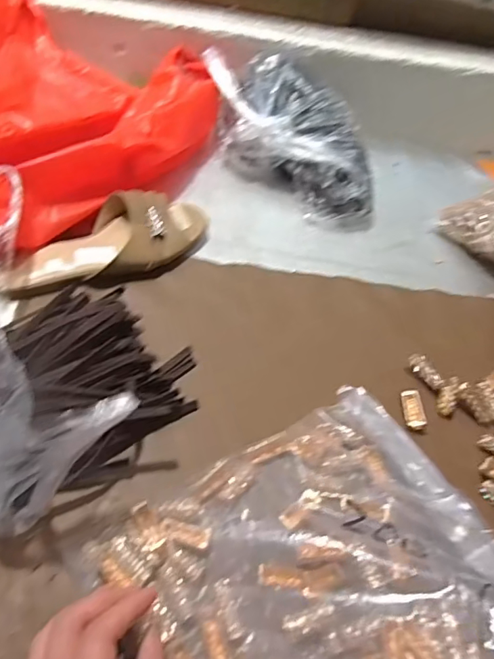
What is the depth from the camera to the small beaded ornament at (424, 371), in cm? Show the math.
Edge pixels: (411, 356), (439, 390)
Real size across the line of sight ≈ 4.3 cm
Size in pixels = √((439 - 411)² + (390 - 356)²) = 44 px
Focal length ≈ 510 px
Depth = focal length · real size / size in pixels = 510 · 4.3 / 44 = 49.8 cm
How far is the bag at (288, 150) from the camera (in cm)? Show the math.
Edge pixels: (204, 62), (374, 191)
Real size across the line of sight ≈ 27.9 cm
Size in pixels = √((374 - 204)² + (191 - 62)²) = 213 px
Depth = focal length · real size / size in pixels = 510 · 27.9 / 213 = 66.8 cm
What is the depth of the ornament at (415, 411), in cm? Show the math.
Edge pixels: (407, 390), (418, 432)
Real size across the line of sight ≈ 4.0 cm
Size in pixels = √((418 - 407)² + (432 - 390)²) = 43 px
Depth = focal length · real size / size in pixels = 510 · 4.0 / 43 = 47.4 cm
